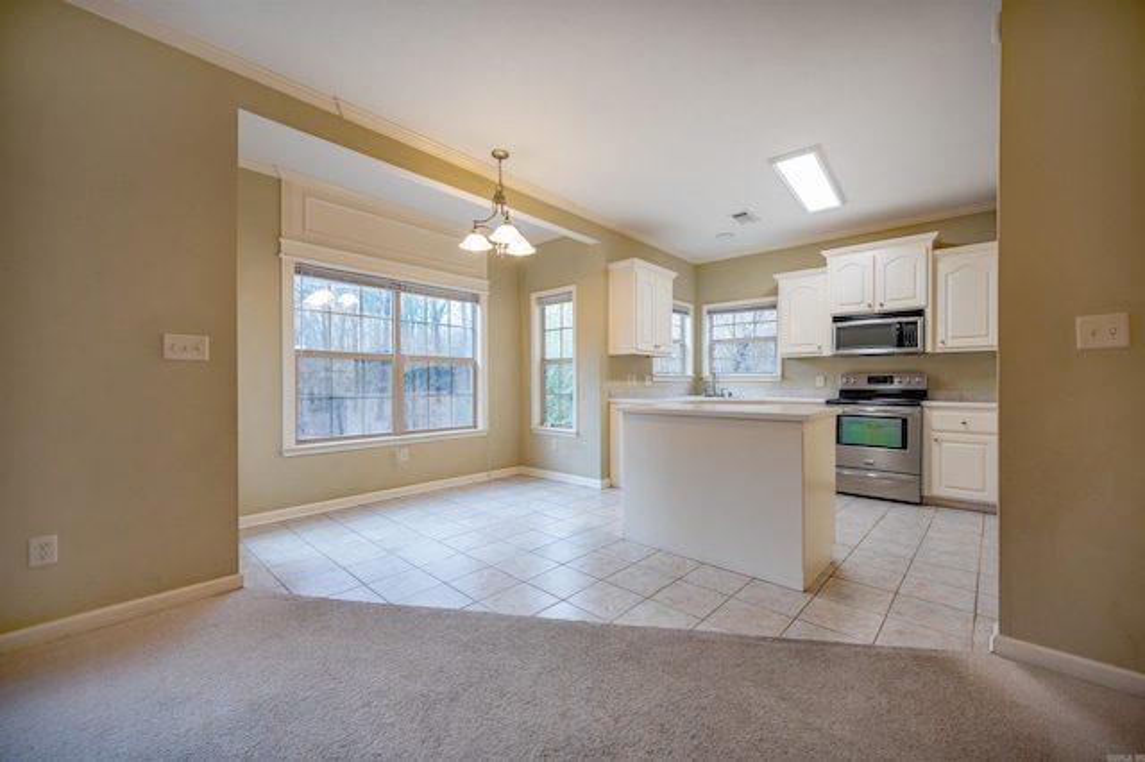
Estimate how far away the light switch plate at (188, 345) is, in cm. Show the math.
Edge pixels: (161, 346), (209, 347)
Real size ≈ 22.9 cm
Size in pixels = √((209 - 161)² + (347 - 346)²) = 48 px
Focal length ≈ 460 px
Distance from the camera = focal length × real size / size in pixels = 460 × 22.9 / 48 = 219.5 cm
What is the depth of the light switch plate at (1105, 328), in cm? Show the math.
Edge pixels: (1075, 333), (1129, 329)
Real size ≈ 19.0 cm
Size in pixels = √((1129 - 1075)² + (333 - 329)²) = 54 px
Distance from the camera = focal length × real size / size in pixels = 460 × 19.0 / 54 = 161.9 cm
